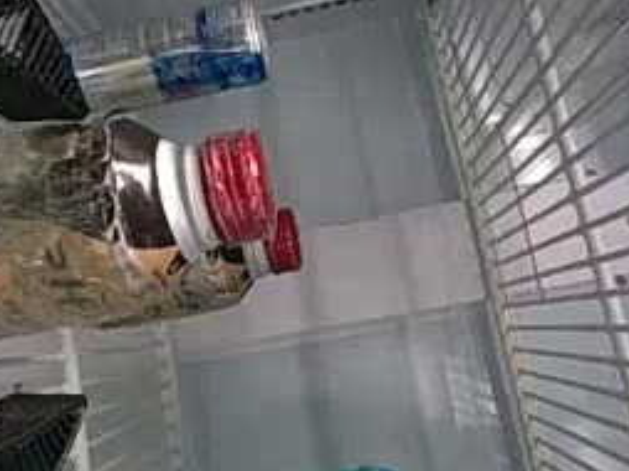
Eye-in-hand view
Working left-to-right across the frame, which of the red cap at [236, 169] and the bottle at [28, 229] gets handled last, the red cap at [236, 169] or the bottle at [28, 229]?
Options: the bottle | the red cap

the red cap

Scanning the image left to right, which of the red cap at [236, 169] or the bottle at [28, 229] would the arm reach last?
Options: the red cap | the bottle

the red cap

